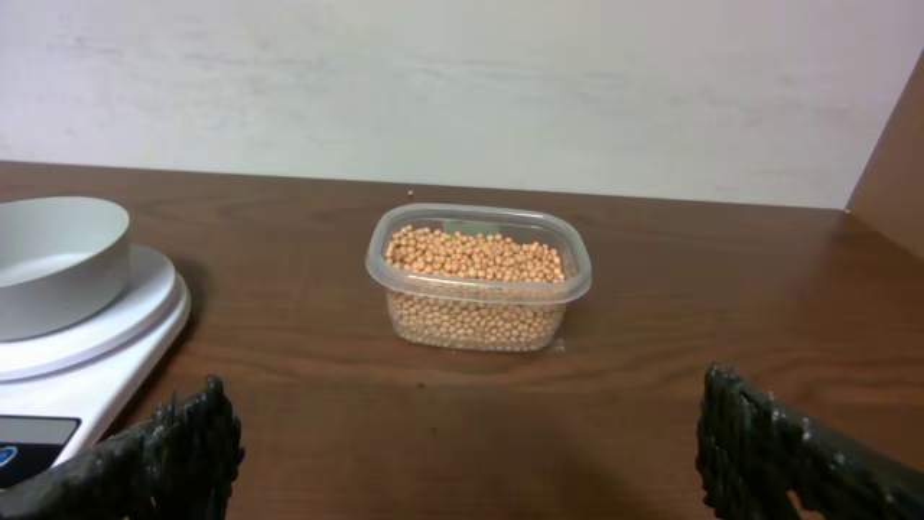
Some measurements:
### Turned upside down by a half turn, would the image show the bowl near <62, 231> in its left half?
no

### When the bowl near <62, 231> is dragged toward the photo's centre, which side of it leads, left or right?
right

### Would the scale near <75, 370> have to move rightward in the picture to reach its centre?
yes

